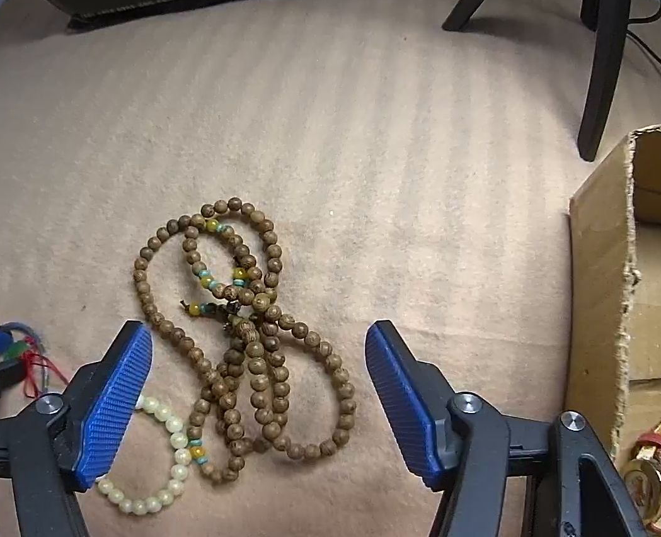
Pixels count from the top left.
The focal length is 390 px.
1. Is the spot at pixel x=239, y=328 more distant from the camera than 71 mm? Return a boolean.
true
2. I want to know how far the spot at pixel x=72, y=240 is from the camera. Use millimetres.
186 mm
3. From this vantage point, how far off is the spot at pixel x=188, y=357, in millimetres?
161 mm
